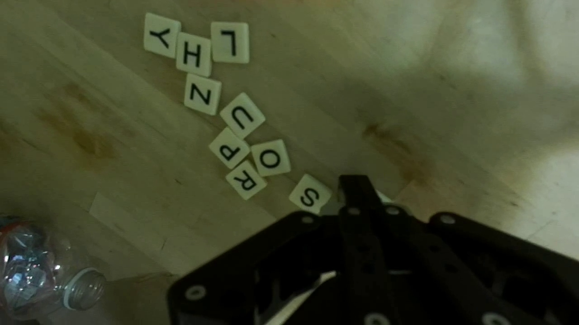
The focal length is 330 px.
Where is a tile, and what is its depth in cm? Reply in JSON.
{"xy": [230, 33], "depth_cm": 16.0}
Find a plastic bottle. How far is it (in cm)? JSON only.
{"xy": [39, 288], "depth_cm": 24.8}
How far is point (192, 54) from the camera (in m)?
0.169
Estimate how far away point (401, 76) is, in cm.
15.1
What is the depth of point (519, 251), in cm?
10.2
